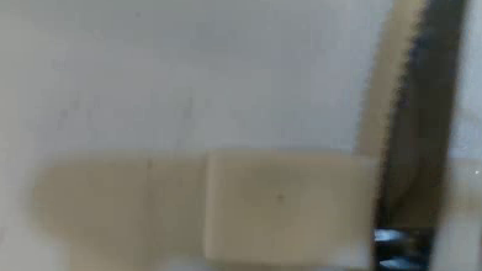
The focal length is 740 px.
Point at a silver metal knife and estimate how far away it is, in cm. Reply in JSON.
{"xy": [408, 208], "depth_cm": 19.9}
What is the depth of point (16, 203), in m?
0.228
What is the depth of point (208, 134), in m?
0.219
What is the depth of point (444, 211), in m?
0.201
